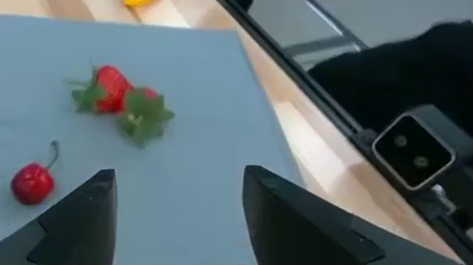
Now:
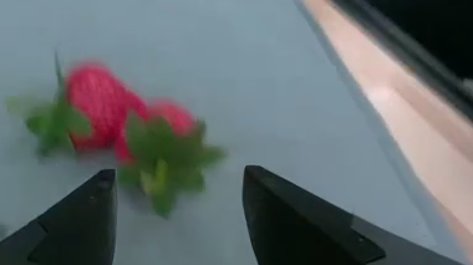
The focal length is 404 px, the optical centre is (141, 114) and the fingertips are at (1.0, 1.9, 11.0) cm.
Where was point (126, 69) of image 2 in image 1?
[129, 72]
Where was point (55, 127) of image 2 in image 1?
[87, 96]
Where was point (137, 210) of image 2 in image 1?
[126, 144]
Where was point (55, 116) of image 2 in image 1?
[88, 90]
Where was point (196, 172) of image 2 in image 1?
[159, 125]
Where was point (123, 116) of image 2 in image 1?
[124, 93]
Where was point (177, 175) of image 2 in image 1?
[148, 125]
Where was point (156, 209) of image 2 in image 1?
[137, 144]
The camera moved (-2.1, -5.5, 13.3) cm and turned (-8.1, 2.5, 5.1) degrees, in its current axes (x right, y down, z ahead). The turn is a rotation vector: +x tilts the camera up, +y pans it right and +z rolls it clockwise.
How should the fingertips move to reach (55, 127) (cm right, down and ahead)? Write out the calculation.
Same point in image 1: (87, 96)
Lens distortion: small
With the camera's turn undone = (87, 96) rotated by (8.1, -2.5, -5.1) degrees = (64, 44)
Disparity in y = 44 - 127 = -83 px
Pixels from centre = 44 - 114 = -70 px
Depth = (focal length × move down - pixels from centre × move ahead) / disparity = (404 × (-5.5) - (-70) × 13.3) / (-83) = (-2222 - (-931)) / (-83) = -1291 / (-83) = 15.6 cm
Right of the camera = (x - centre x) × depth / focal length = (55 - 141) × 15.6 / 404 = -3.3 cm
Down from the camera = (y - centre y) × depth / focal length = (127 - 114) × 15.6 / 404 = 0.5 cm
From the fingertips = (right, down, depth) - fingertips = (-3.3, 0.5, 15.6) - (1.0, 1.9, 11.0) = (-4.3, -1.4, 4.6) cm
Would the fingertips close on that exact spot? no
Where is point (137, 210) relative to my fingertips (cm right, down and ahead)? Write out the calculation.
Same point in image 1: (126, 144)
Lens distortion: small
With the camera's turn undone = (126, 144) rotated by (8.1, -2.5, -5.1) degrees = (109, 89)
Disparity in y = 89 - 210 = -121 px
Pixels from centre = 89 - 114 = -25 px
Depth = (focal length × move down - pixels from centre × move ahead) / disparity = (404 × (-5.5) - (-25) × 13.3) / (-121) = (-2222 - (-332.5)) / (-121) = -1889.5 / (-121) = 15.6 cm
Right of the camera = (x - centre x) × depth / focal length = (137 - 141) × 15.6 / 404 = -0.2 cm
Down from the camera = (y - centre y) × depth / focal length = (210 - 114) × 15.6 / 404 = 3.7 cm
From the fingertips = (right, down, depth) - fingertips = (-0.2, 3.7, 15.6) - (1.0, 1.9, 11.0) = (-1.2, 1.8, 4.6) cm
Would the fingertips close on that exact spot? no
